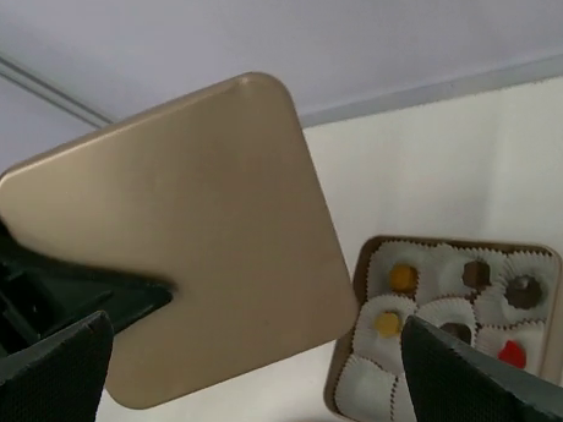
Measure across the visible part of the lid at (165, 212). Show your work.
Physical span ≈ 17.4 cm
Edge pixels: (130, 118), (229, 378)
Span in pixels = √((229 − 130)² + (378 − 118)²) = 278 px
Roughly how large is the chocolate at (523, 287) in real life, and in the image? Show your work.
Physical span ≈ 2.9 cm
Edge pixels: (523, 275), (523, 308)
Span in pixels = 308 − 275 = 33 px
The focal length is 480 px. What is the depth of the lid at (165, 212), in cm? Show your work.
Distance = focal length × physical span / span in pixels = 480 × 17.4 / 278 = 30.0 cm
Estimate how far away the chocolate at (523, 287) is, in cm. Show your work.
Distance = focal length × physical span / span in pixels = 480 × 2.9 / 33 = 42.2 cm
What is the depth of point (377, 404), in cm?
46.0
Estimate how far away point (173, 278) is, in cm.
29.4
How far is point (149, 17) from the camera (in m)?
0.572
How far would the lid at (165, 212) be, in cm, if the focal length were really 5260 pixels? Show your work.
Distance = focal length × physical span / span in pixels = 5260 × 17.4 / 278 = 329.2 cm
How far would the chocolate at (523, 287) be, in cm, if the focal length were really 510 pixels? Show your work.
Distance = focal length × physical span / span in pixels = 510 × 2.9 / 33 = 44.8 cm
